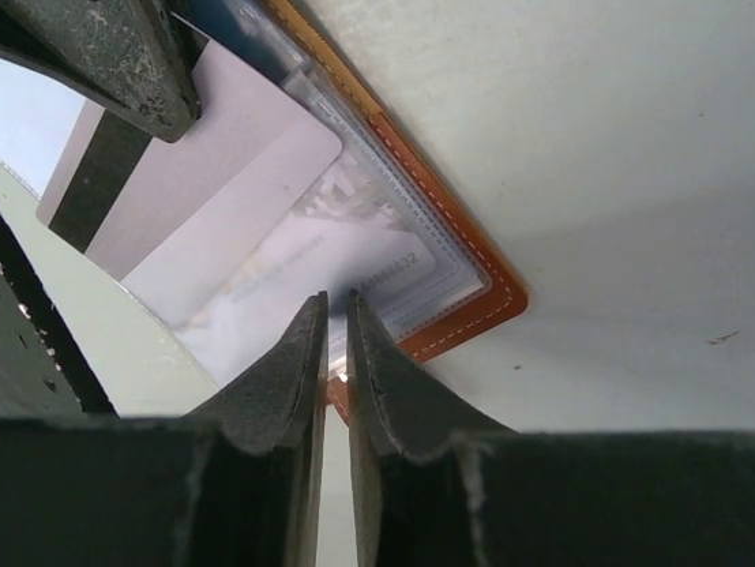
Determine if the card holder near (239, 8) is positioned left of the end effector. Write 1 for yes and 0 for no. 1
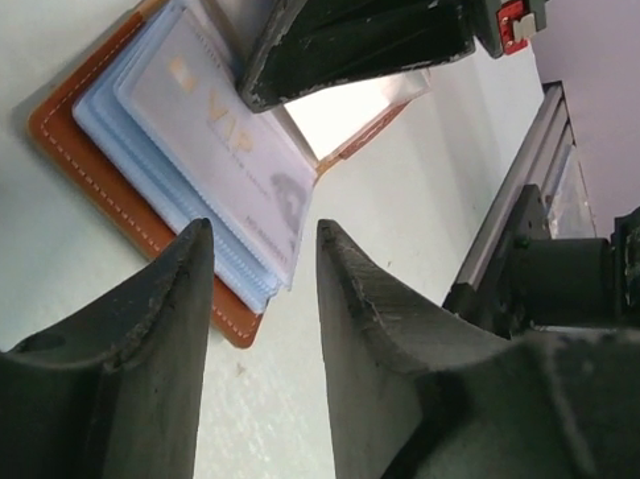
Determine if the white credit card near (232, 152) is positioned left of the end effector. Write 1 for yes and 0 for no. 1
